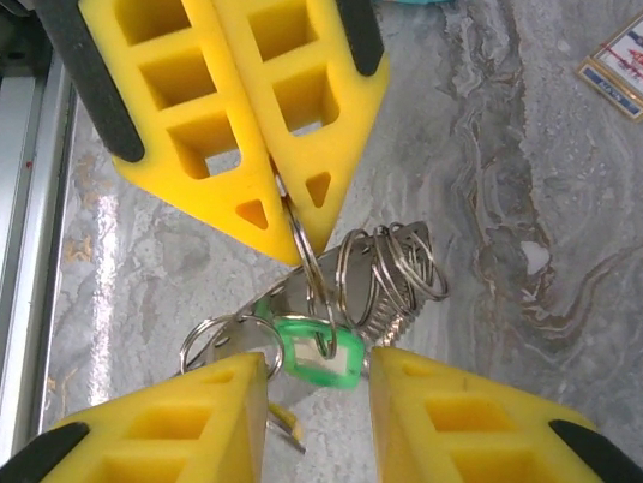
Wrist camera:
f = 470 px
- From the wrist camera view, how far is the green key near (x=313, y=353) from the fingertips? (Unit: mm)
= 23
